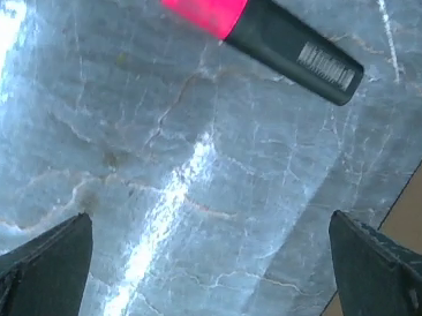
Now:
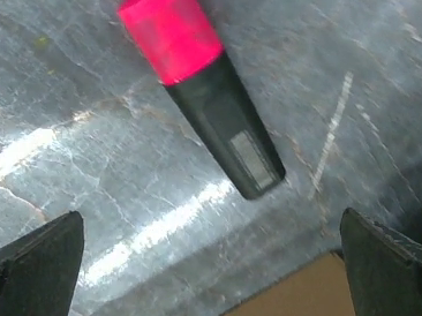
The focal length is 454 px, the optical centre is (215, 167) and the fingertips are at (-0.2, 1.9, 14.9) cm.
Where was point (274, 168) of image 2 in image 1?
[350, 64]
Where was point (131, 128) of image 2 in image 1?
[217, 92]
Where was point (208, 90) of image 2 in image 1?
[257, 23]
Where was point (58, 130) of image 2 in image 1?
[164, 121]
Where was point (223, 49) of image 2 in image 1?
out of view
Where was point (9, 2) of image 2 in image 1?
[87, 40]
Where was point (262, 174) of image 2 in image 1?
[341, 75]
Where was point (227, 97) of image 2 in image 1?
[275, 19]
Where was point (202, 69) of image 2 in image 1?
[244, 10]
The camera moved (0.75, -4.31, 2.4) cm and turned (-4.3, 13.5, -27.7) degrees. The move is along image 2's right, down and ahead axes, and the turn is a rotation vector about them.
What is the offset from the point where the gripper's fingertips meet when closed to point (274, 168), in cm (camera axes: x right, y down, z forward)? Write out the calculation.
Same point in image 1: (350, 64)
Lens distortion: small
With the camera's turn undone = (350, 64) rotated by (4.3, -13.5, 27.7) degrees = (283, 83)
Parallax in y = 83 - 168 = -85 px
Pixels from centre = 83 - 167 = -84 px
Depth = (focal length × move down - pixels from centre × move ahead) / parallax = (454 × (-4.31) - (-84) × 2.4) / (-85) = (-1956.74 - (-201.6)) / (-85) = -1755.14 / (-85) = 20.6 cm
Right of the camera = (x - centre x) × depth / focal length = (274 - 215) × 20.6 / 454 = 2.7 cm
Down from the camera = (y - centre y) × depth / focal length = (168 - 167) × 20.6 / 454 = 0.0 cm
From the fingertips = (right, down, depth) - fingertips = (2.7, 0.0, 20.6) - (-0.2, 1.9, 14.9) = (2.9, -1.9, 5.7) cm
Between the fingers? no
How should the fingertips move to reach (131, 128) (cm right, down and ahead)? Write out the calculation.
Same point in image 1: (217, 92)
Lens distortion: small
With the camera's turn undone = (217, 92) rotated by (4.3, -13.5, 27.7) degrees = (156, 40)
Parallax in y = 40 - 128 = -88 px
Pixels from centre = 40 - 167 = -127 px
Depth = (focal length × move down - pixels from centre × move ahead) / parallax = (454 × (-4.31) - (-127) × 2.4) / (-88) = (-1956.74 - (-304.8)) / (-88) = -1651.94 / (-88) = 18.8 cm
Right of the camera = (x - centre x) × depth / focal length = (131 - 215) × 18.8 / 454 = -3.5 cm
Down from the camera = (y - centre y) × depth / focal length = (128 - 167) × 18.8 / 454 = -1.6 cm
From the fingertips = (right, down, depth) - fingertips = (-3.5, -1.6, 18.8) - (-0.2, 1.9, 14.9) = (-3.3, -3.5, 3.9) cm
Between the fingers? no
